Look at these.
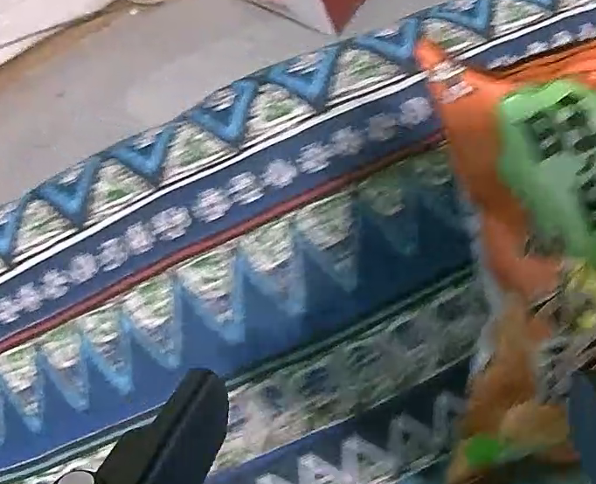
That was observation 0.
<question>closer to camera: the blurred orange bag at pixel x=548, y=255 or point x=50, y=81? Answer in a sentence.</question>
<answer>It's the blurred orange bag at pixel x=548, y=255.</answer>
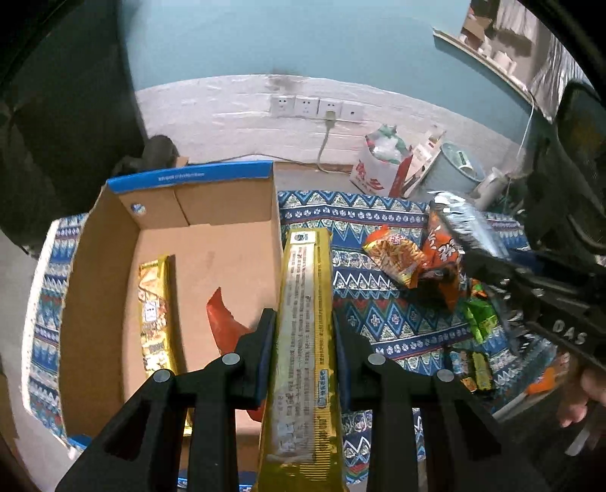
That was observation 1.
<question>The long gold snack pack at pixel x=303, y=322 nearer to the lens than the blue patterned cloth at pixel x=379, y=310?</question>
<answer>Yes.</answer>
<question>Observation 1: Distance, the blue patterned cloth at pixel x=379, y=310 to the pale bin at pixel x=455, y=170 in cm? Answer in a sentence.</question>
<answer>That's roughly 76.6 centimeters.</answer>
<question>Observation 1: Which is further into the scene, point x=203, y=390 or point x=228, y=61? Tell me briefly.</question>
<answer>Point x=228, y=61, by depth.</answer>
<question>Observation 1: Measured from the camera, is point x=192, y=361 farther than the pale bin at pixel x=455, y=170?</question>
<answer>No.</answer>
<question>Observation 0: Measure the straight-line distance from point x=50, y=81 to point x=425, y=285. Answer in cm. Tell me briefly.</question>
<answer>Somewhere around 74.2 centimeters.</answer>
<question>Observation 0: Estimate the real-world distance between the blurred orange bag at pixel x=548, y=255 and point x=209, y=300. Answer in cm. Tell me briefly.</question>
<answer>Around 12.3 centimeters, point to point.</answer>
